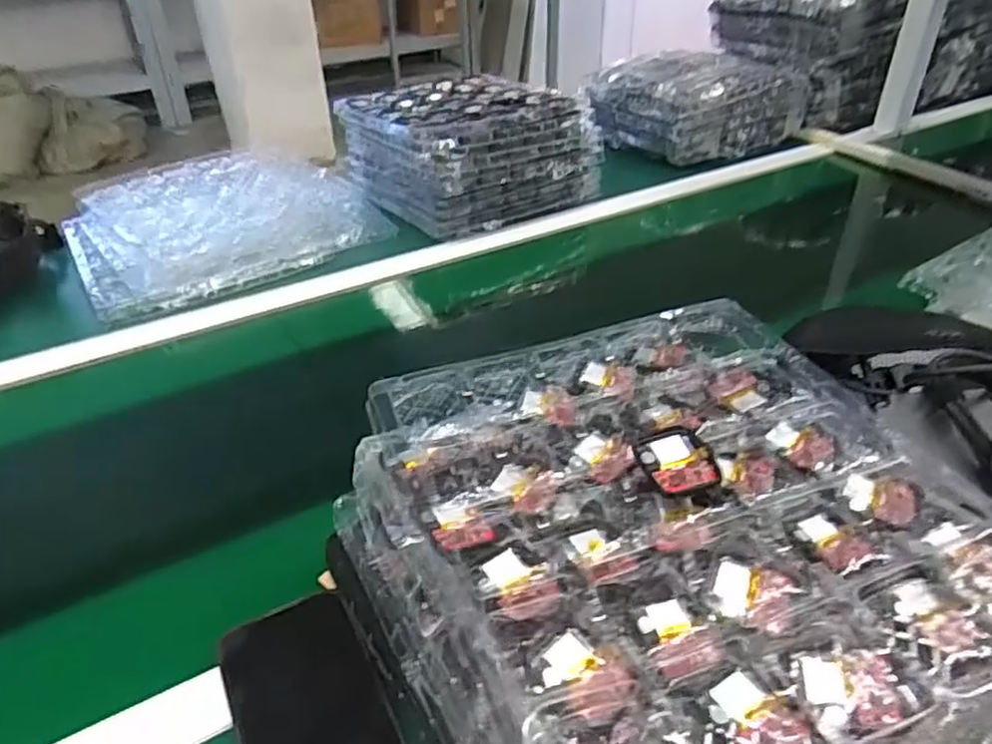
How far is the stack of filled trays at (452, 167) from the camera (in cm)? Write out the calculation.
Endpoints: (350, 174), (597, 126)
Physical size ≈ 37.0 cm
Size in pixels = √((597 − 350)² + (174 − 126)²) = 252 px
Focal length ≈ 700 px
Distance from the camera = focal length × physical size / size in pixels = 700 × 37.0 / 252 = 102.8 cm
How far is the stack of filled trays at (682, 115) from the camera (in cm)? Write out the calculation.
Endpoints: (585, 95), (805, 95)
Physical size ≈ 38.6 cm
Size in pixels = 805 − 585 = 220 px
Distance from the camera = focal length × physical size / size in pixels = 700 × 38.6 / 220 = 122.8 cm
